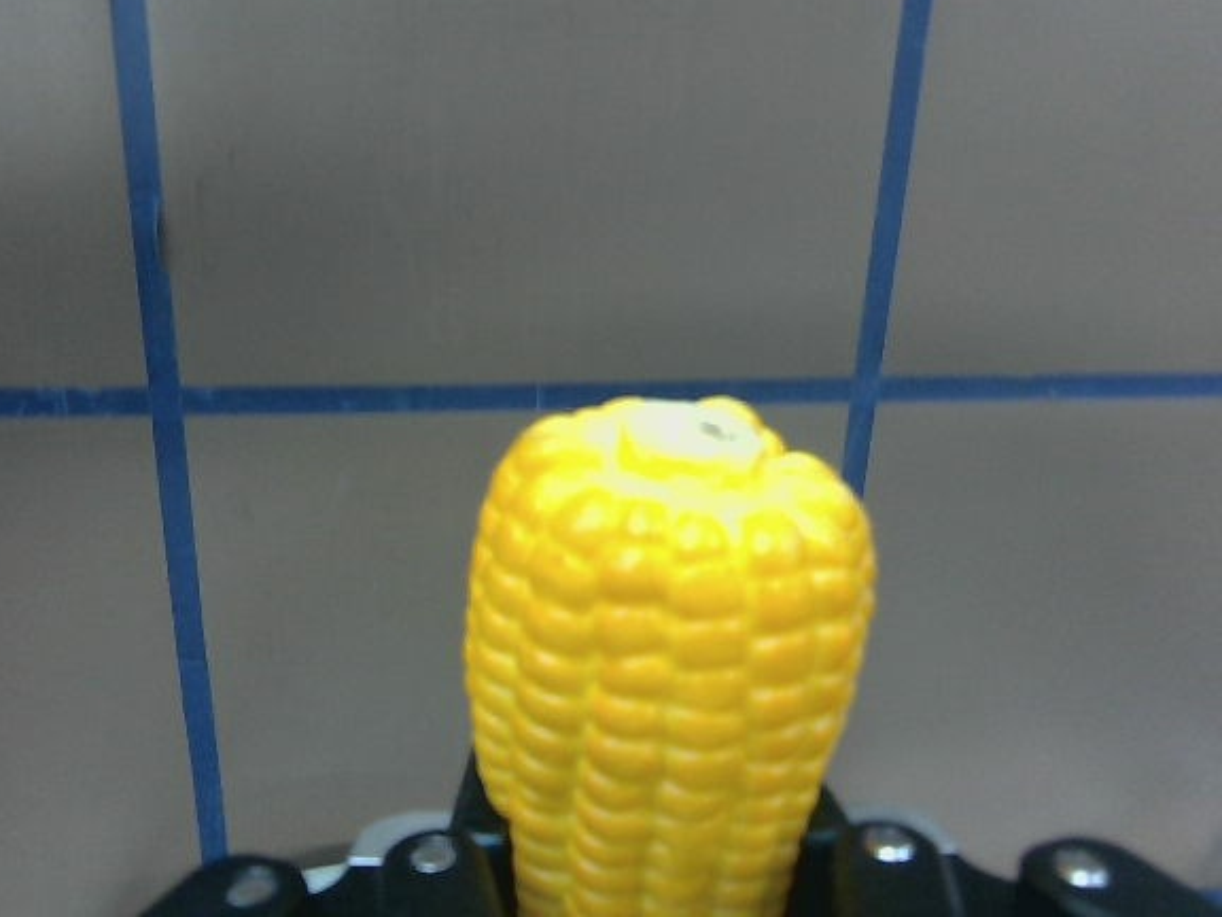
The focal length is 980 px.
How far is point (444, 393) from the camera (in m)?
0.327
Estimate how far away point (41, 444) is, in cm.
31.5
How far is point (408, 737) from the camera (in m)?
0.367
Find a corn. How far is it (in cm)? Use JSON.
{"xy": [673, 582], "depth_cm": 10.2}
